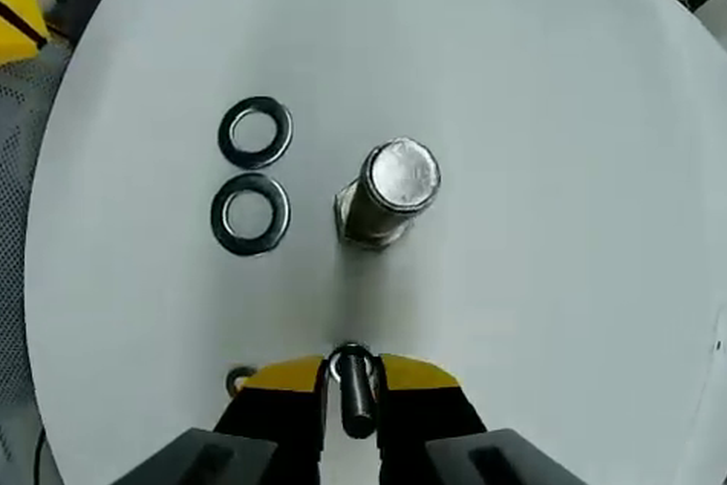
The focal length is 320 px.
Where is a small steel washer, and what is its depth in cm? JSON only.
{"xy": [257, 104], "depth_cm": 14.7}
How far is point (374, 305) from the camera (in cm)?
13.4
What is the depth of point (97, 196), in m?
0.139
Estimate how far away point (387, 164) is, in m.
0.074
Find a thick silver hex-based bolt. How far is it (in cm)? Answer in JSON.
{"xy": [397, 187], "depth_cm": 7.3}
